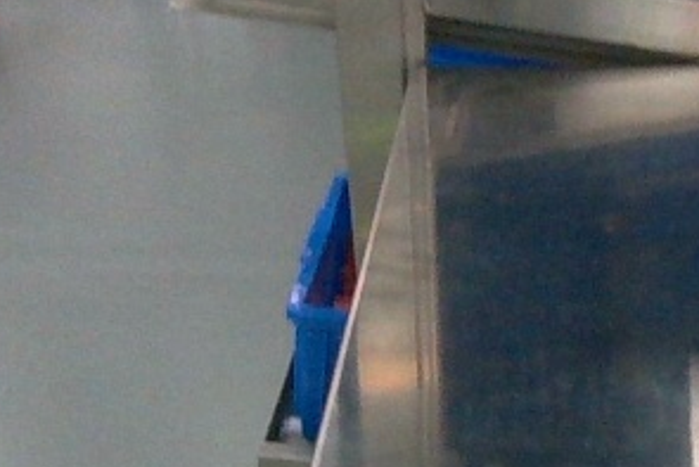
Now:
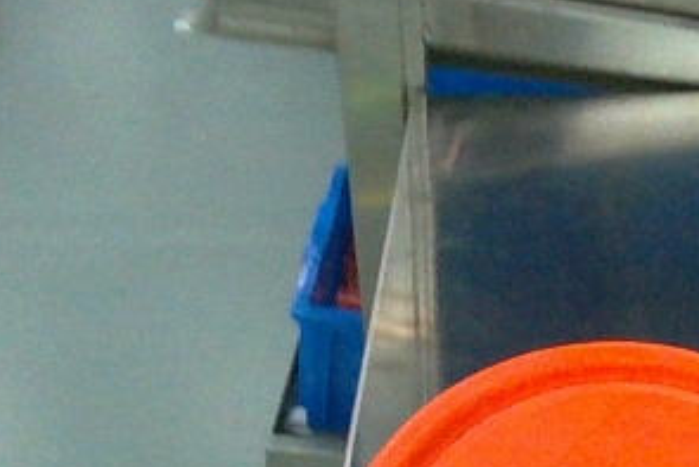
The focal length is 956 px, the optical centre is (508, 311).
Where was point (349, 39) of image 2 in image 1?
[348, 9]
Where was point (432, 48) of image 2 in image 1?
[432, 19]
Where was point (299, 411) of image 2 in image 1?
[294, 419]
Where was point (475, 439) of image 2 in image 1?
moved
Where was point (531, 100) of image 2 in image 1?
[535, 71]
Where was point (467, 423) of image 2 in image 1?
moved
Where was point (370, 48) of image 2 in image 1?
[370, 17]
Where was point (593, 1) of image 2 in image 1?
out of view
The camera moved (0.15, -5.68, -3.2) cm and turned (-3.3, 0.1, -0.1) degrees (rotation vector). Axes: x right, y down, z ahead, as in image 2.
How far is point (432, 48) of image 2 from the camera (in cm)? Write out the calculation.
Match in image 1: (432, 19)
Lens distortion: small
With the camera's turn undone = (432, 19) rotated by (3.3, -0.1, 0.1) degrees = (429, -43)
Shift in y = -43 − 48 = -91 px
Pixels from centre = -43 − 311 = -354 px
Depth = (focal length × move down − pixels from centre × move ahead) / shift = (956 × (-5.68) − (-354) × (-3.2)) / (-91) = (-5430.08 − 1132.8) / (-91) = -6562.88 / (-91) = 72.1 cm
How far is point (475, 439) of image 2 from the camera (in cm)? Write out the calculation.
Match in image 1: it moved, so can't triangulate
Depth ≈ 7.2 cm
